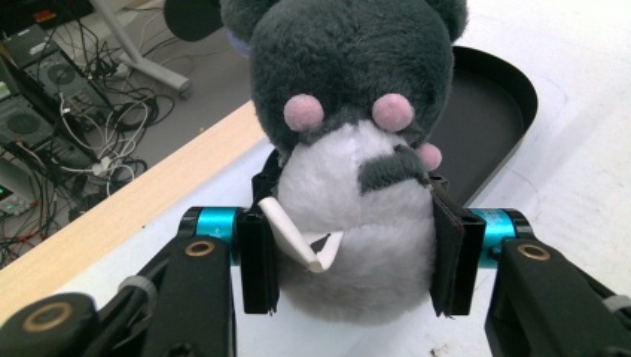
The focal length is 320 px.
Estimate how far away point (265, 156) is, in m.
0.335
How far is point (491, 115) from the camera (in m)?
0.323
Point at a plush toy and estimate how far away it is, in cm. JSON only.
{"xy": [351, 57], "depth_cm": 7.2}
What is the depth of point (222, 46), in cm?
168.6
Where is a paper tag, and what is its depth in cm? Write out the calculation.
Pixel: (295, 241)
Edge pixels: (269, 223), (336, 256)
Apparent span = sqrt((336 - 269)^2 + (256 - 223)^2) = 75 px
Real span: about 1.8 cm
Depth = focal length * real span / apparent span = 320 * 1.8 / 75 = 7.7 cm
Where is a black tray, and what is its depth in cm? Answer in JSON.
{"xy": [485, 122], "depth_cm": 31.9}
